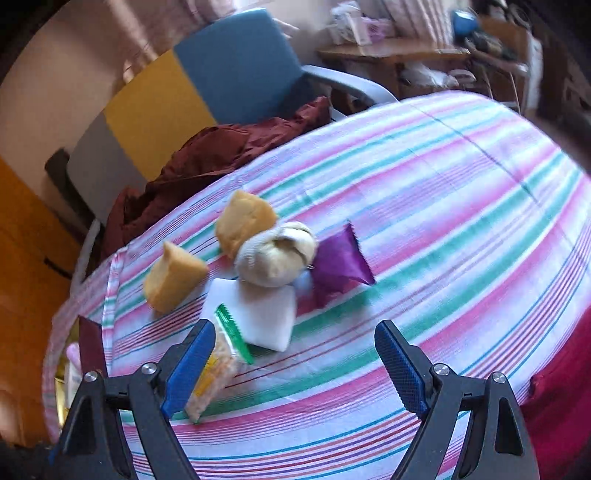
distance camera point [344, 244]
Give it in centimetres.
~17.4 cm
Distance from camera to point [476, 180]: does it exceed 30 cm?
no
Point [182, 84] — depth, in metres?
~0.549 m
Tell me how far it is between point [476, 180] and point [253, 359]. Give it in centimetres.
~30.4 cm
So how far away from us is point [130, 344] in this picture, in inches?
~9.7 in
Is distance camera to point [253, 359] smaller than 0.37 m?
yes
